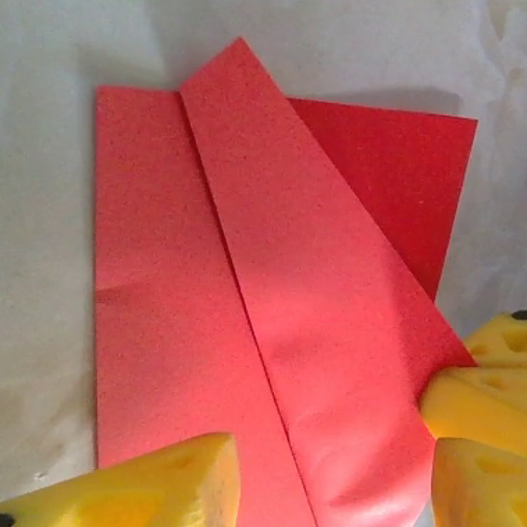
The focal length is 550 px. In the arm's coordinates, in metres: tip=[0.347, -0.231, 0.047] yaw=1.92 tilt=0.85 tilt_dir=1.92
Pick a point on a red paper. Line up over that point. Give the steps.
Red paper: at (351, 334)
Where the gripper would land: (222, 385)
Offset right in the image ~ 0.030 m
Offset up in the image ~ 0.002 m
Image right, in the arm's axes = (cos(yaw), sin(yaw)) = (cos(1.92), sin(1.92)) = (-0.342, 0.940)
Image up, in the arm's axes = (-sin(yaw), cos(yaw)) = (-0.940, -0.342)
Move = offset right * image right + offset up * image up = 0.030 * (-0.342, 0.940) + 0.002 * (-0.940, -0.342) = (-0.012, 0.028) m
New position = tip + move = (0.347, -0.231) + (-0.012, 0.028) = (0.335, -0.203) m
Distance to move = sqrt((-0.012)**2 + 0.028**2) = 0.030 m
Lined up before the move (within 0.02 m)? 0.030 >= 0.02, so no
